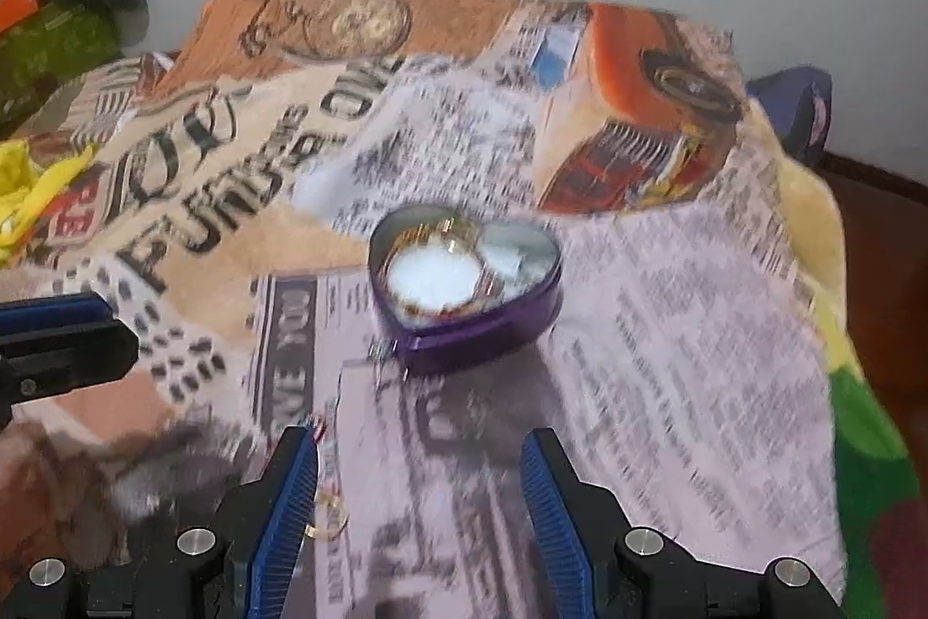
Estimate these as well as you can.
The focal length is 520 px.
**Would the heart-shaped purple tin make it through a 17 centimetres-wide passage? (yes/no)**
yes

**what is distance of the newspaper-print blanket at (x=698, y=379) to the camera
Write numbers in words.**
twenty-three centimetres

